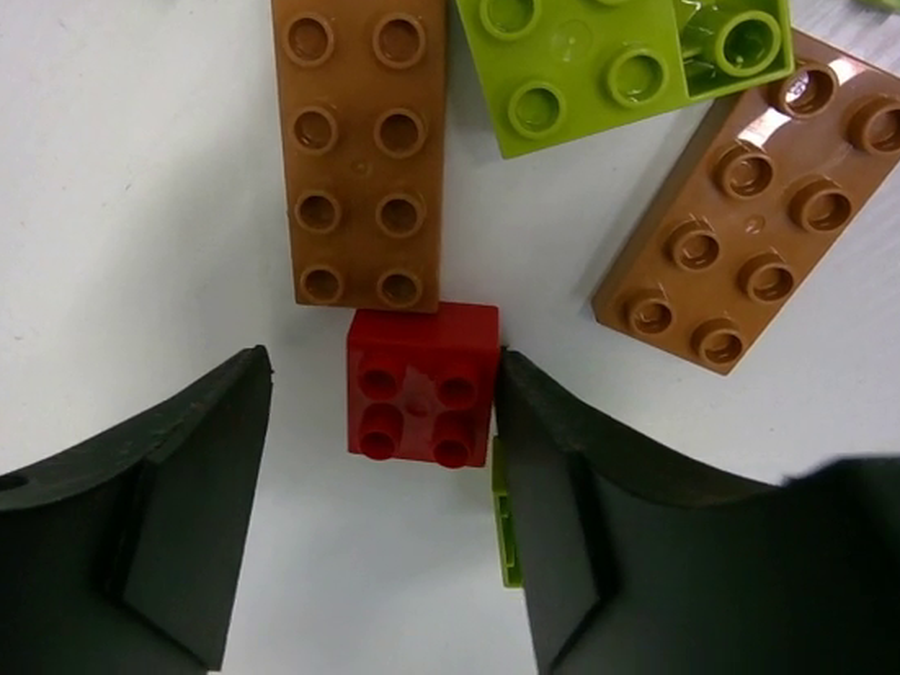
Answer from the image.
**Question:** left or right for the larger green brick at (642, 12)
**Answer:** right

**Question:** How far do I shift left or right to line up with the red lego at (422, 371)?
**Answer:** 0.010 metres to the right

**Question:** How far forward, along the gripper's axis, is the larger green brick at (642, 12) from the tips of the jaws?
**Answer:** 0.012 metres

